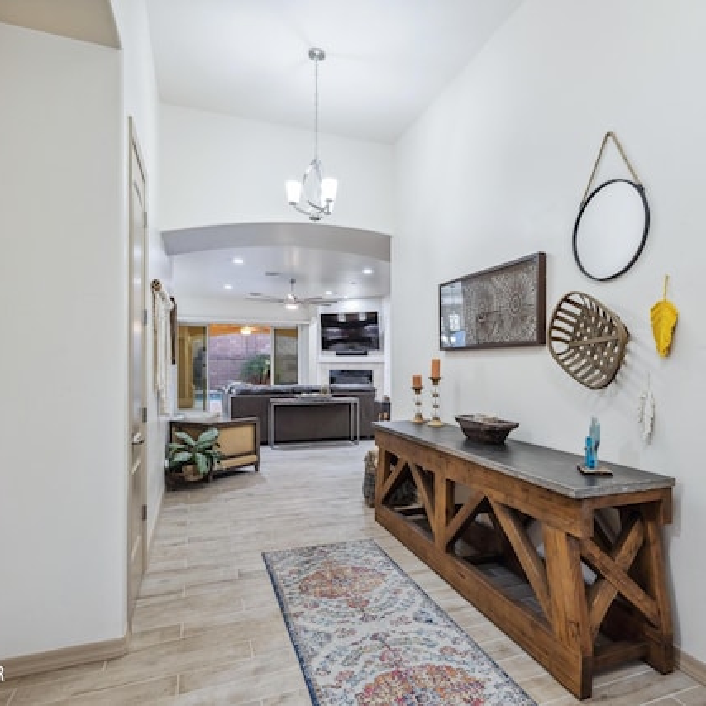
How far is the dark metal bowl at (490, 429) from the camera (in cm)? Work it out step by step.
Edges: (454, 417), (516, 428)
Real size ≈ 36.6 cm
Size in the image = √((516 - 454)² + (428 - 417)²) = 63 px
Focal length ≈ 510 px
Distance from the camera = focal length · real size / size in the image = 510 · 36.6 / 63 = 296.3 cm
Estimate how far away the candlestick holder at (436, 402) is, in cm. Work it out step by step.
Edges: (436, 378), (435, 426)
Real size ≈ 37.1 cm
Size in the image = √((436 - 435)² + (426 - 378)²) = 48 px
Distance from the camera = focal length · real size / size in the image = 510 · 37.1 / 48 = 394.2 cm
